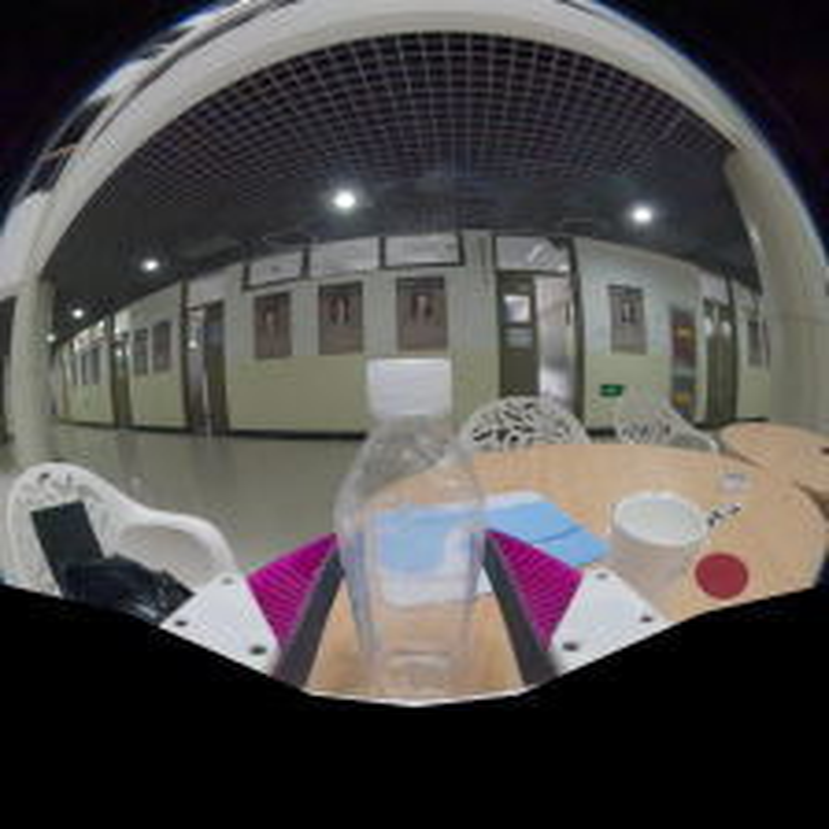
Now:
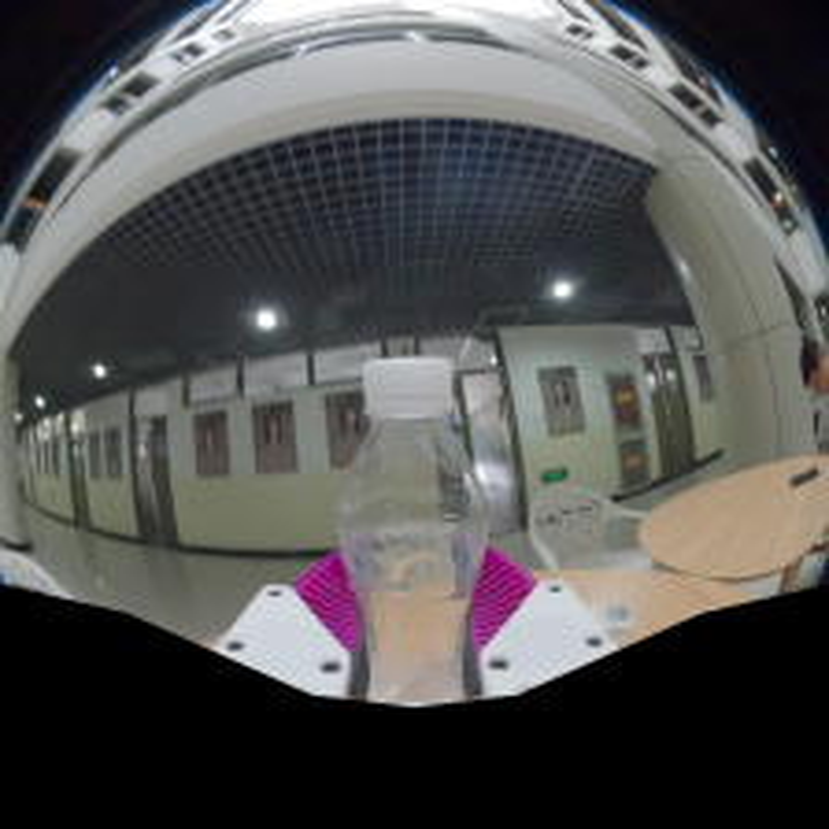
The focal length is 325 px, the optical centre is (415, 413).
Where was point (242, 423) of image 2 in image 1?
[307, 305]
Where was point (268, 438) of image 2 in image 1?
[334, 319]
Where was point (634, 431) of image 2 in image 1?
[688, 368]
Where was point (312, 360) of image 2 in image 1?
[384, 245]
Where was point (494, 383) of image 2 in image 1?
[564, 288]
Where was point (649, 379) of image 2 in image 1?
[707, 323]
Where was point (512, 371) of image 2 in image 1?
[584, 280]
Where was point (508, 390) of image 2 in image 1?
[578, 297]
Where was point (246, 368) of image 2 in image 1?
[313, 251]
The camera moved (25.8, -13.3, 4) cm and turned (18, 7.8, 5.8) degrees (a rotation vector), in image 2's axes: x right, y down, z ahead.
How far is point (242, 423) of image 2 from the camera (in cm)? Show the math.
Same point in image 1: (307, 305)
Lens distortion: too large to triangulate
Depth ~ 383.9 cm
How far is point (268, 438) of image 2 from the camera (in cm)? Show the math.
Same point in image 1: (334, 319)
Lens distortion: too large to triangulate
Depth ~ 382.9 cm
